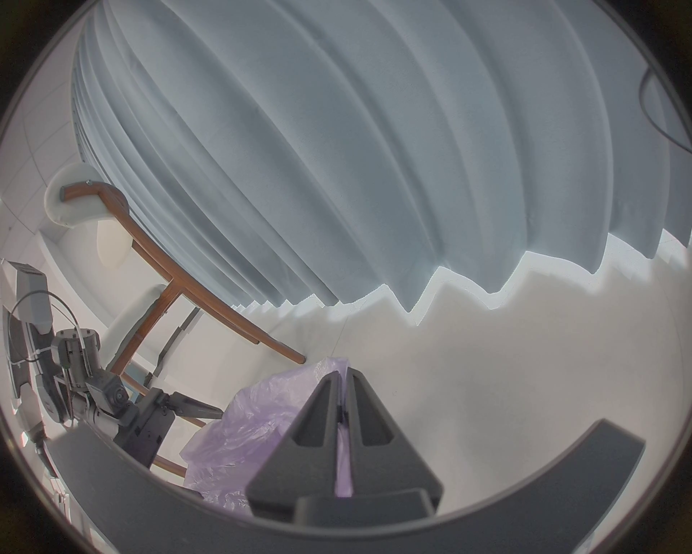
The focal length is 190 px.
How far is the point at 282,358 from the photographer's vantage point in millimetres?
578

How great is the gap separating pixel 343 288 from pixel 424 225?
260 mm

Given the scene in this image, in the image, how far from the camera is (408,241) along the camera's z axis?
35.7 centimetres

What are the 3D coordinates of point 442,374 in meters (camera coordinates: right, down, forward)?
(0.175, 0.174, 0.287)

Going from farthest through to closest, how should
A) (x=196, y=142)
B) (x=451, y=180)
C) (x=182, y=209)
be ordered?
(x=182, y=209) > (x=196, y=142) > (x=451, y=180)

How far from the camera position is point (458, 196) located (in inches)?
9.24

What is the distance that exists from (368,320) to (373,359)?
0.115 meters

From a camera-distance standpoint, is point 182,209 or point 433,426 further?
point 182,209

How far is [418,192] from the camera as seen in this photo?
12.44 inches

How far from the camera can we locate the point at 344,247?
44.7cm

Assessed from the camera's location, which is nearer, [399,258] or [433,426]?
[433,426]

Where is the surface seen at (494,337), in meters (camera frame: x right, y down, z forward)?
(0.271, 0.109, 0.270)

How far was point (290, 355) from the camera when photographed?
1.586 ft

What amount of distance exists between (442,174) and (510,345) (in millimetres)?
304

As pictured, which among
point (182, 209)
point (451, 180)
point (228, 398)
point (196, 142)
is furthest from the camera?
point (228, 398)

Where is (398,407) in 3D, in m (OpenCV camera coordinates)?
(0.097, 0.235, 0.288)

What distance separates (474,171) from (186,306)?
3790 mm

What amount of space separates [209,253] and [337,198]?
2.453 ft

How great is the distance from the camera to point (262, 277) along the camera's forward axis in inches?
27.13

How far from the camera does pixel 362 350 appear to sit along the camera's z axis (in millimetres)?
432

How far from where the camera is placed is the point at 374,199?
0.980ft

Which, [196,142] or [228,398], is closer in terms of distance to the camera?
[196,142]

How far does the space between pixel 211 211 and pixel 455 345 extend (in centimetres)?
71.4
